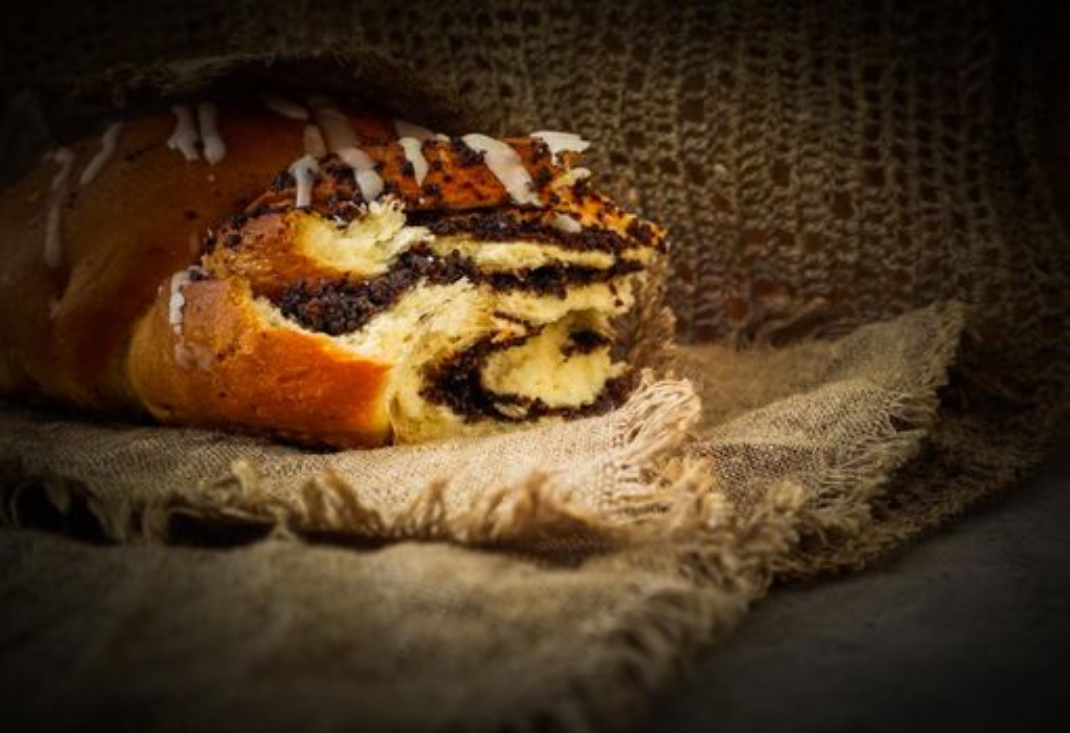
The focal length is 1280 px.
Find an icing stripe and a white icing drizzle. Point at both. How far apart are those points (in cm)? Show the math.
Icing stripe: pixel (505, 168), depth ≈ 32.8 cm
White icing drizzle: pixel (57, 208), depth ≈ 35.2 cm
Gap in the image plane ≈ 12.4 cm
Depth gap = 35.2 − 32.8 = 2.4 cm
Distance = √(gap in the image plane² + depth gap²) = √(12.4² + 2.4²) = 12.6 cm
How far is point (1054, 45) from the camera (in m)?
0.380
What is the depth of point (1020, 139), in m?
0.385
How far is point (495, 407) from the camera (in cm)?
33.5
